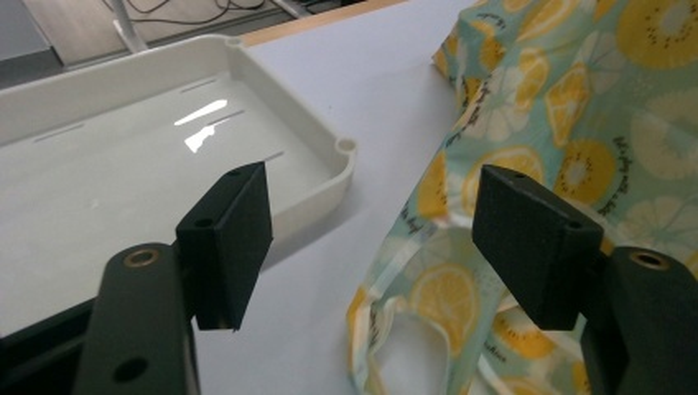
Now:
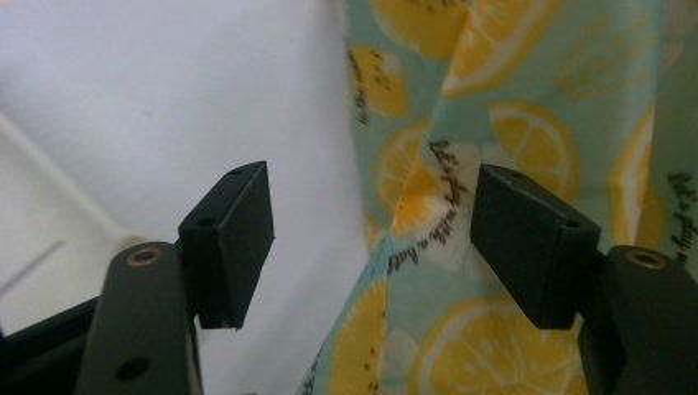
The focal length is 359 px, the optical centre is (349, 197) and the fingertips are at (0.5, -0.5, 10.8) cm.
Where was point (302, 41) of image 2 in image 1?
[421, 89]
